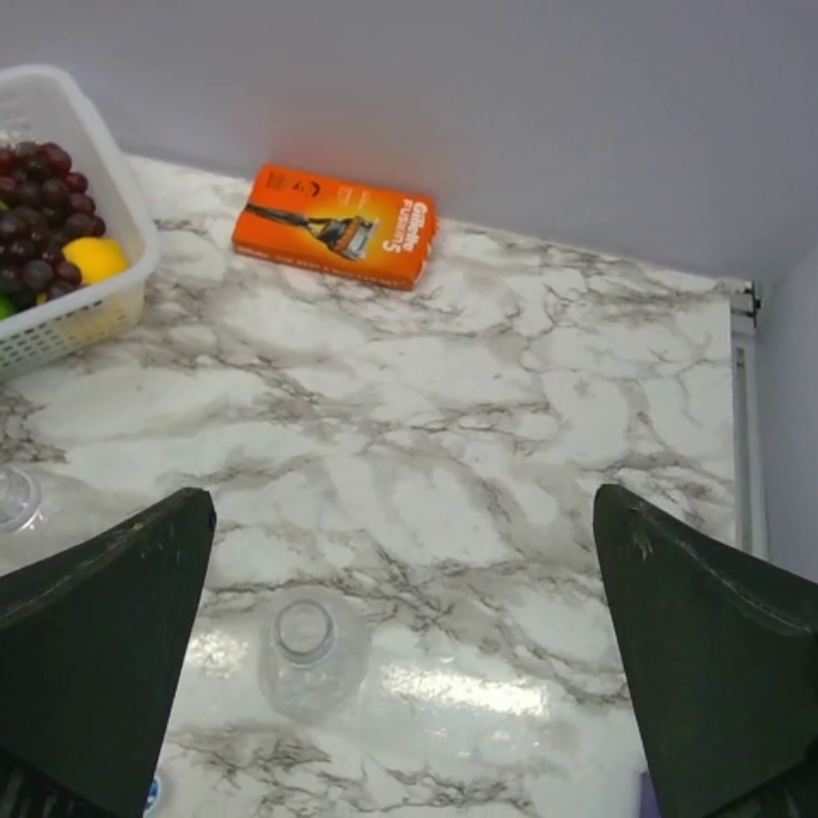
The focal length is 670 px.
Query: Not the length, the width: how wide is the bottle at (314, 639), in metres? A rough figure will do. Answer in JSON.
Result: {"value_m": 0.08}
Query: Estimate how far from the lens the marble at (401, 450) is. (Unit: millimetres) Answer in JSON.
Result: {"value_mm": 569}
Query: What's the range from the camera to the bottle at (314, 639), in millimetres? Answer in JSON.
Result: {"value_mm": 495}
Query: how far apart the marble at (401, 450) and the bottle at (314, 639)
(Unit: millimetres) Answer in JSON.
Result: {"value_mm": 167}
